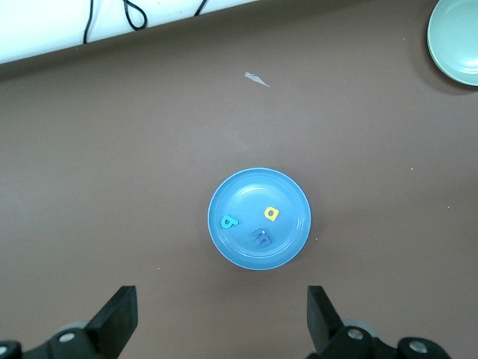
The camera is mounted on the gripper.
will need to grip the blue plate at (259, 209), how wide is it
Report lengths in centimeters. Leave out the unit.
19.7

